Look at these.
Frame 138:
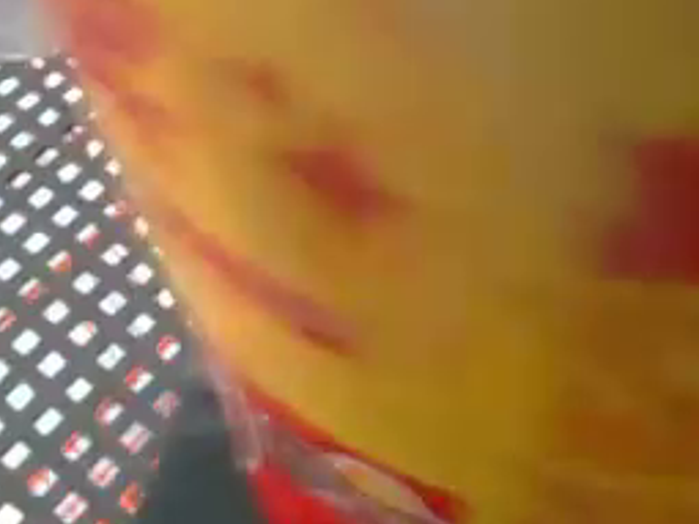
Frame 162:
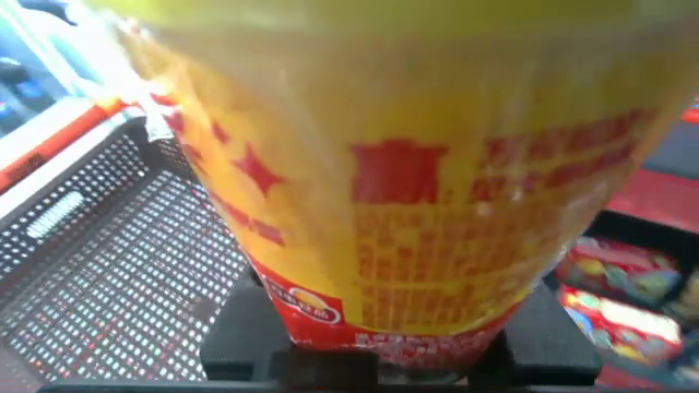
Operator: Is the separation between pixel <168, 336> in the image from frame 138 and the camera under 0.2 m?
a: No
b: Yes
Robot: a
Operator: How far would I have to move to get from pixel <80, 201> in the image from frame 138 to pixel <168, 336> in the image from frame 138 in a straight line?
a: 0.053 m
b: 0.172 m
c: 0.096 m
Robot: a
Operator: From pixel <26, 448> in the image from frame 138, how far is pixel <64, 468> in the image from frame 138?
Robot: 0.012 m
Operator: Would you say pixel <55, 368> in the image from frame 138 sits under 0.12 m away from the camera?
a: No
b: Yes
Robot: a
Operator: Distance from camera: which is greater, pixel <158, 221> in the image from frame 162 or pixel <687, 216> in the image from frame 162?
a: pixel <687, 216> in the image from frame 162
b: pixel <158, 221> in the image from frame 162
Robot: b
